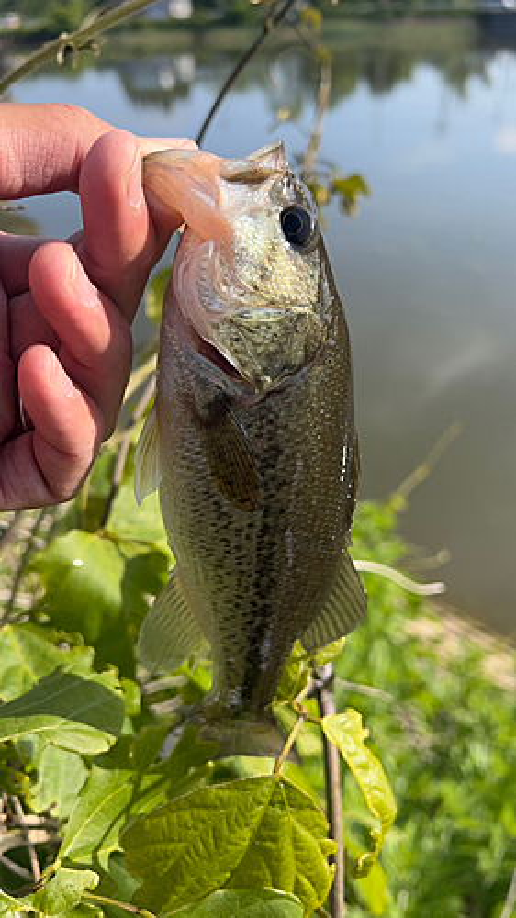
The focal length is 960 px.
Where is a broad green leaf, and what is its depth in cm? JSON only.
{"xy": [364, 775], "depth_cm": 33.8}
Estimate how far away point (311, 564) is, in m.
0.371
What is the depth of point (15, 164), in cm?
34.3
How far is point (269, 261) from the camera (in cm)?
34.9
